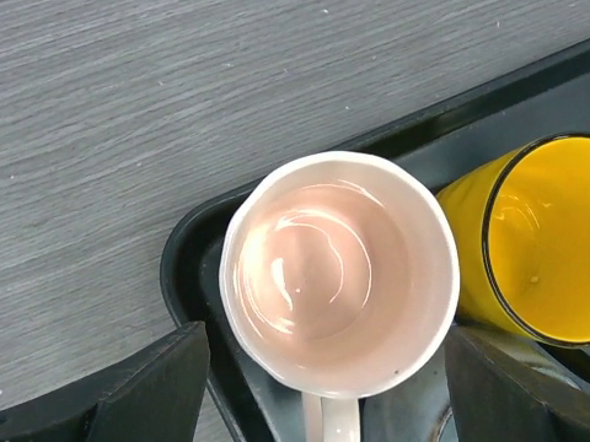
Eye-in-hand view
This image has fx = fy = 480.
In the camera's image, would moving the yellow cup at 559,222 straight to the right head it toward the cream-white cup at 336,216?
no

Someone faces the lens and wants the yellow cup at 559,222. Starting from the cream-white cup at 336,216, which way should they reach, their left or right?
left

